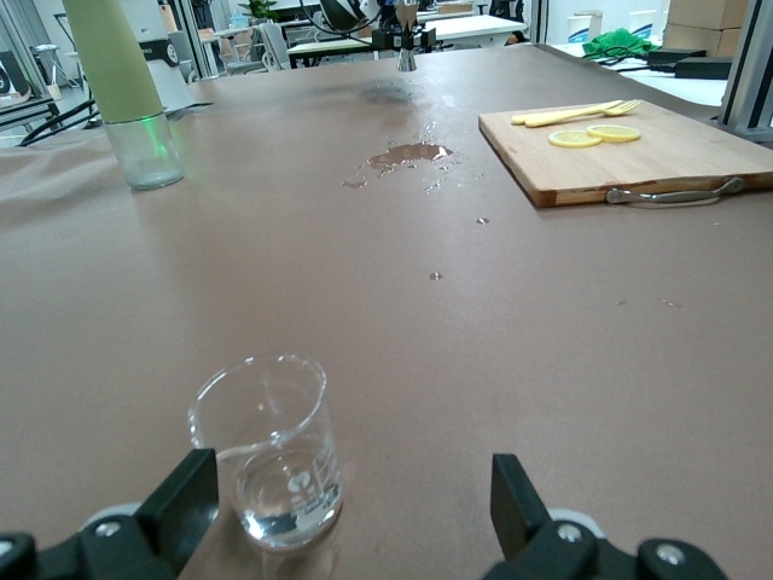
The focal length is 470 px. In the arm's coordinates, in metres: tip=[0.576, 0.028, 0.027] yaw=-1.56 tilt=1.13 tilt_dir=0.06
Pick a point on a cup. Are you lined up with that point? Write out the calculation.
Cup: at (259, 411)
Where the gripper would land if lowered vertically: (371, 518)
Error right in the image ≈ -0.047 m
Error up in the image ≈ 0.039 m
Image right, in the arm's axes = (cos(yaw), sin(yaw)) = (cos(-1.56), sin(-1.56)) = (0.011, -1.000)
Image up, in the arm's axes = (-sin(yaw), cos(yaw)) = (1.000, 0.011)
Move = error right × image right + error up × image up = -0.047 × (0.011, -1.000) + 0.039 × (1.000, 0.011) = (0.038, 0.047) m
Target = tip + move = (0.576, 0.028) + (0.038, 0.047) = (0.614, 0.075) m
Length of the move = √(0.038² + 0.047²) = 0.060 m
Lined up (within 0.02 m)? 0.060 ≥ 0.02, so no
